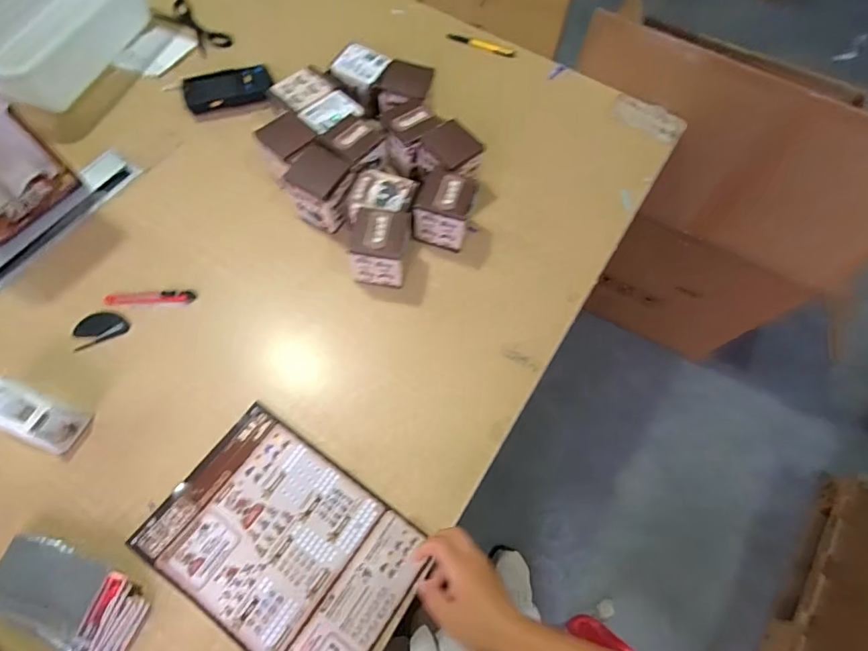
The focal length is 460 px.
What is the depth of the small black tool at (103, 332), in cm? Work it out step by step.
Edges: (72, 337), (125, 318)
Actual size parallel to the image plane ≈ 7.8 cm
Size in pixels = √((125 - 72)² + (337 - 318)²) = 56 px
Depth = focal length × actual size / size in pixels = 460 × 7.8 / 56 = 64.1 cm
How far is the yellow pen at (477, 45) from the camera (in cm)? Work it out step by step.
Edges: (447, 34), (515, 55)
Actual size parallel to the image plane ≈ 13.9 cm
Size in pixels = √((515 - 447)² + (55 - 34)²) = 71 px
Depth = focal length × actual size / size in pixels = 460 × 13.9 / 71 = 90.1 cm
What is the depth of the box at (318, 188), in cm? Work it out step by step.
Edges: (282, 177), (344, 214)
Actual size parallel to the image plane ≈ 10.7 cm
Size in pixels = √((344 - 282)² + (214 - 177)²) = 72 px
Depth = focal length × actual size / size in pixels = 460 × 10.7 / 72 = 68.4 cm
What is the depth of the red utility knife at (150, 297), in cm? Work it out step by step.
Edges: (104, 299), (197, 296)
Actual size parallel to the image plane ≈ 13.4 cm
Size in pixels = √((197 - 104)² + (299 - 296)²) = 93 px
Depth = focal length × actual size / size in pixels = 460 × 13.4 / 93 = 66.3 cm
